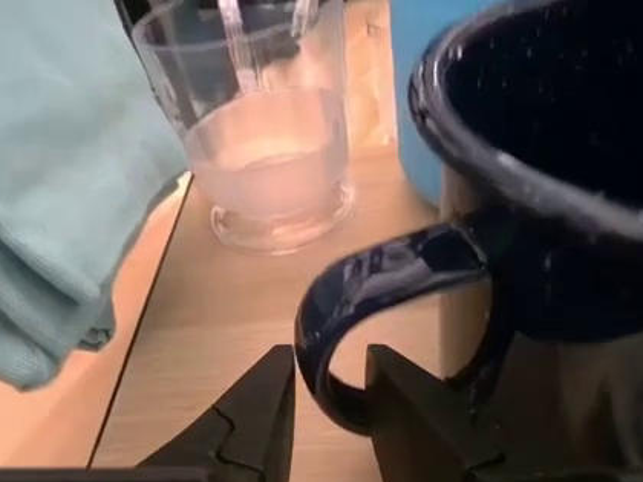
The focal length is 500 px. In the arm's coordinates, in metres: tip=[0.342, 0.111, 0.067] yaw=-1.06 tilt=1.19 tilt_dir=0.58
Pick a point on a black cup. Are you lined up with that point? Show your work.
Black cup: at (597, 106)
Going straight down, the gripper lands at: (353, 457)
Error right in the picture ≈ 0.071 m
Error up in the picture ≈ 0.051 m
Picture right, in the arm's axes = (cos(yaw), sin(yaw)) = (cos(-1.06), sin(-1.06)) = (0.489, -0.872)
Picture up, in the arm's axes = (-sin(yaw), cos(yaw)) = (0.872, 0.489)
Move = error right × picture right + error up × picture up = 0.071 × (0.489, -0.872) + 0.051 × (0.872, 0.489) = (0.079, -0.037) m
Goal = tip + move = (0.342, 0.111) + (0.079, -0.037) = (0.421, 0.074) m
Distance to move = √(0.079² + (-0.037)²) = 0.087 m
Lined up (within 0.02 m)? 0.087 ≥ 0.02, so no
